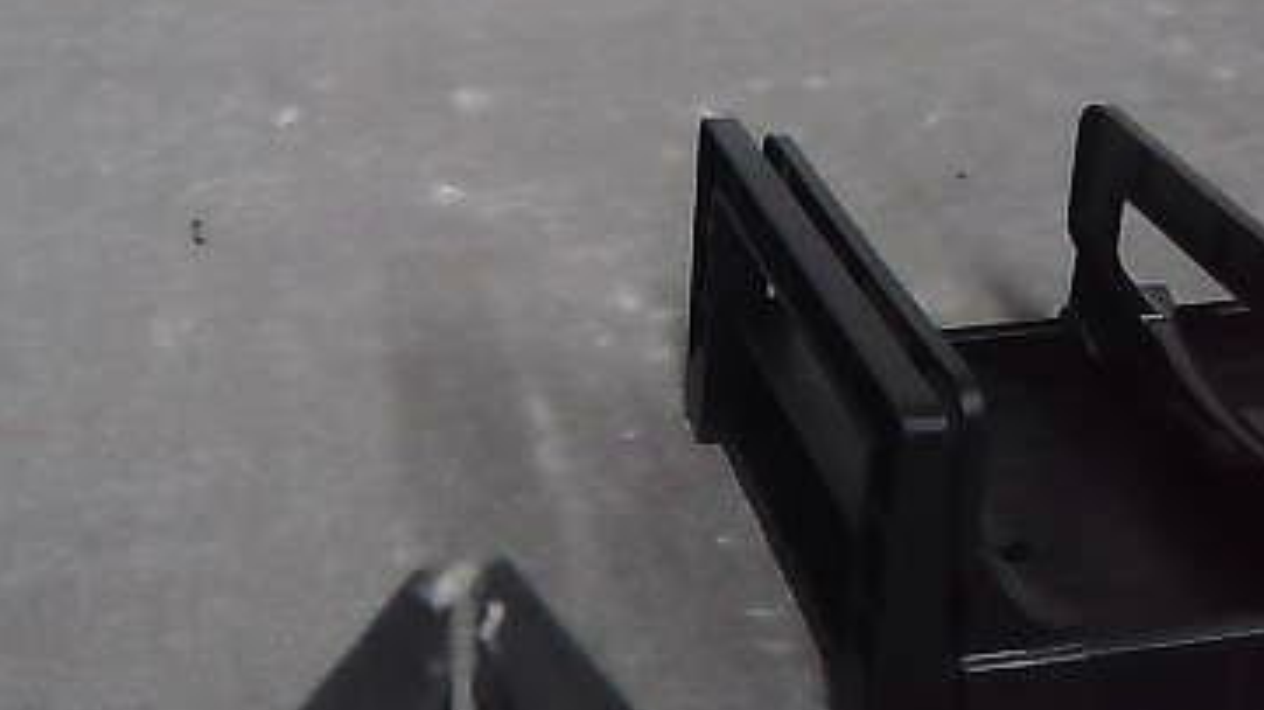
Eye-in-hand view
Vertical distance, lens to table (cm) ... 22.0
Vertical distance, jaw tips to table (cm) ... 13.5
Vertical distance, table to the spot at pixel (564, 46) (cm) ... 0.0
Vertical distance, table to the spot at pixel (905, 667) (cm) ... 2.7
